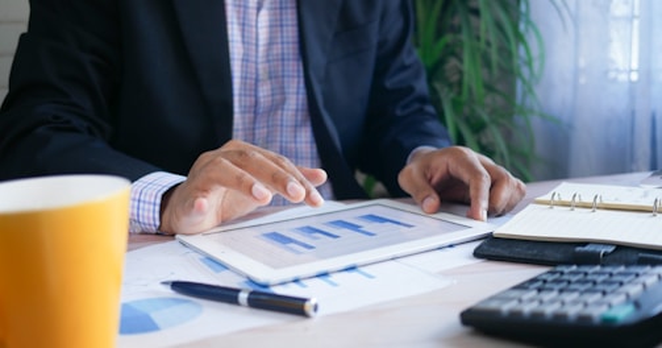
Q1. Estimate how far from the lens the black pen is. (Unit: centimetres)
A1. 84.5

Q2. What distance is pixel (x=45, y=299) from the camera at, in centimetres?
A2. 71.4

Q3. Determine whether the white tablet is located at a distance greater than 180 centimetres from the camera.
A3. no

